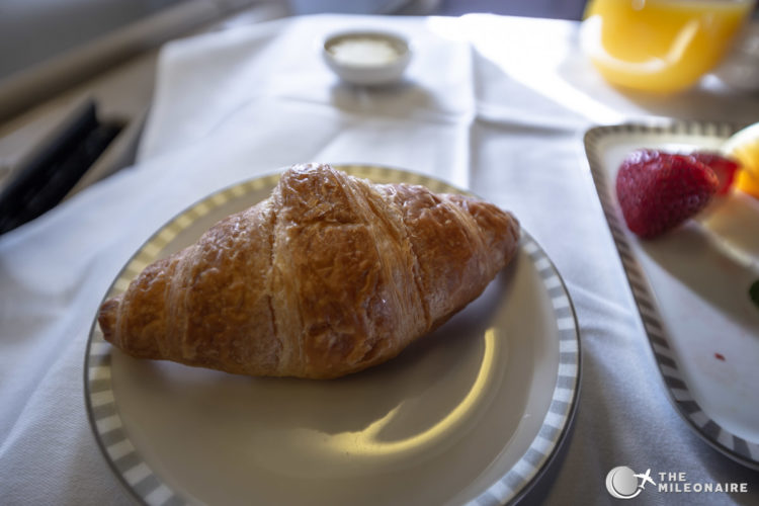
<question>Estimate depth: the croissant at (314,279). Report lengths in inches. Format: JSON</question>
<answer>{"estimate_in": 6.7}</answer>
<question>From this vantage point, how far off is the white ceramic plate at (348,421)? Report lengths in inches. Format: JSON</question>
<answer>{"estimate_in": 6.8}</answer>
<question>How far away does the spot at pixel (113,208) sit from the point where this was shot? Report lengths in inches. Format: JSON</question>
<answer>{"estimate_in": 10.6}</answer>
<question>Along the viewing direction, how far away is the strawberry at (662,190)? Report lengths in inches. Format: JSON</question>
<answer>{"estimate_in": 9.2}</answer>
<question>Camera distance of the spot at pixel (234,242)? Report lengths in inches. Format: JSON</question>
<answer>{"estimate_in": 7.0}</answer>
<question>How far does the spot at pixel (487,349) lie from the point of view of this shot? Report lengths in inches. Format: JSON</question>
<answer>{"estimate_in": 7.4}</answer>
